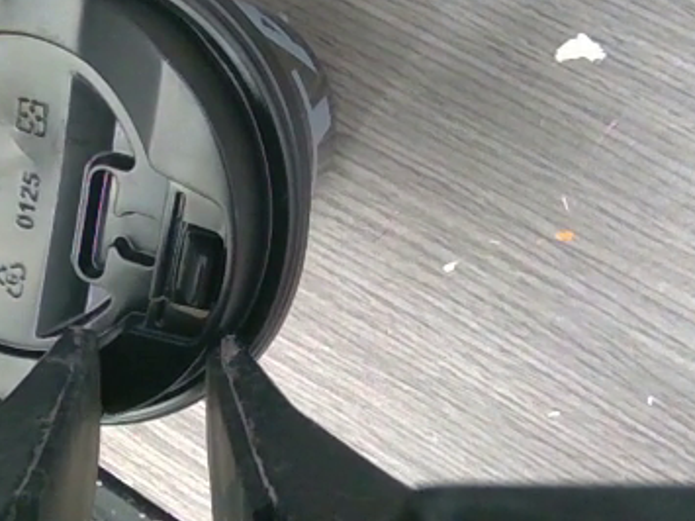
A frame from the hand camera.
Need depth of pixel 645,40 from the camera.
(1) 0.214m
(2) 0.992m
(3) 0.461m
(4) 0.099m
1
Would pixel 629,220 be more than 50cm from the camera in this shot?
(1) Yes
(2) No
2
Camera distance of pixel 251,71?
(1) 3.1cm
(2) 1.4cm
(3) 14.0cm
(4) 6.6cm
3
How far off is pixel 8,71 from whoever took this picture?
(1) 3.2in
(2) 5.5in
2
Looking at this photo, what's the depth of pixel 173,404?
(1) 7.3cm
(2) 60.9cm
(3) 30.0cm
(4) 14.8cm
4
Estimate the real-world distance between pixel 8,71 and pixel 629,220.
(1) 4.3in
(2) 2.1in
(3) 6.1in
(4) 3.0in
3
